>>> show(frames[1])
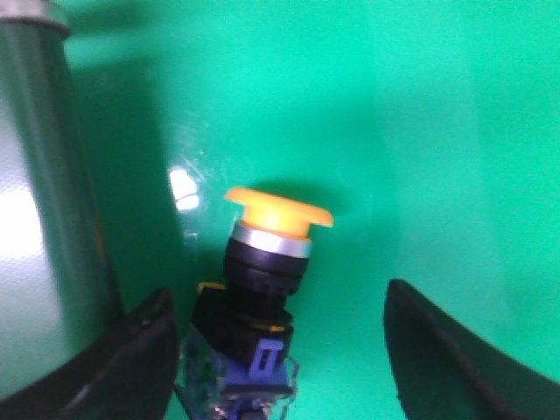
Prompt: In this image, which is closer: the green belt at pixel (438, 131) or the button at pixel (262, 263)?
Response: button

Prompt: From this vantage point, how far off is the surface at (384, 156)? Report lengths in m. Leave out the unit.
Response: 0.176

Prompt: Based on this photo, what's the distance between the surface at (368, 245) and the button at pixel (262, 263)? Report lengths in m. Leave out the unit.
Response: 0.058

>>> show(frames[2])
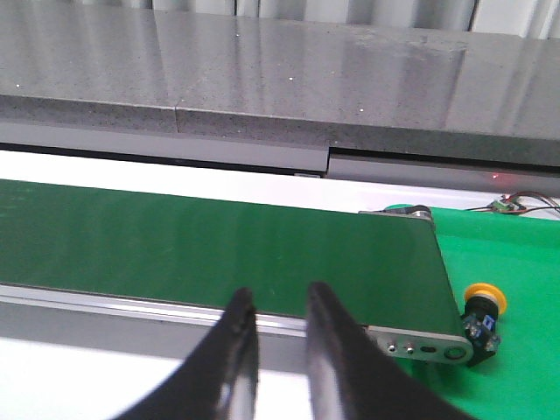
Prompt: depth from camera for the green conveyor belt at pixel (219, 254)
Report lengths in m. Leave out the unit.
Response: 0.396

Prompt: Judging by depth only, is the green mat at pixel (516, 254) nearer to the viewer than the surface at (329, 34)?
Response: Yes

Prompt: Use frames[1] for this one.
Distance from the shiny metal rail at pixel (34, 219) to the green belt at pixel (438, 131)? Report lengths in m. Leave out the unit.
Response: 0.148

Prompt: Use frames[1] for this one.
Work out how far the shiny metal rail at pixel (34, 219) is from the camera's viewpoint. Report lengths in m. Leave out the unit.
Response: 0.100

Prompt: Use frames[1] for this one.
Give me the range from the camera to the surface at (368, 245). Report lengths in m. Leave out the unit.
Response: 0.177

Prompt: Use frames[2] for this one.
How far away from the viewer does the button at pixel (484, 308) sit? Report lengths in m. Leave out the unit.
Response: 0.398

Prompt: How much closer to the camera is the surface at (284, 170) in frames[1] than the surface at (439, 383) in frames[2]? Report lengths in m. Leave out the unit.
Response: 0.199

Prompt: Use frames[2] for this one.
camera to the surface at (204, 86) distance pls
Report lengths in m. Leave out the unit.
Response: 0.670

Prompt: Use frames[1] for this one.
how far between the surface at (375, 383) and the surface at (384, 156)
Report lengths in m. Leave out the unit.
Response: 0.094

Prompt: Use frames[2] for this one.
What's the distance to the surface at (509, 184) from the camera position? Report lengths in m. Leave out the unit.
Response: 0.624

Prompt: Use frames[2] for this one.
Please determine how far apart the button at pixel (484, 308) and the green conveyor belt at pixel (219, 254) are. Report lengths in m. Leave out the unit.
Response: 0.248

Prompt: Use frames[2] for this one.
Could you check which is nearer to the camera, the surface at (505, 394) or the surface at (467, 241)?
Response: surface at (505, 394)

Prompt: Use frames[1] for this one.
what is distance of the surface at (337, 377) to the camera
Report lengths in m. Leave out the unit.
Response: 0.180

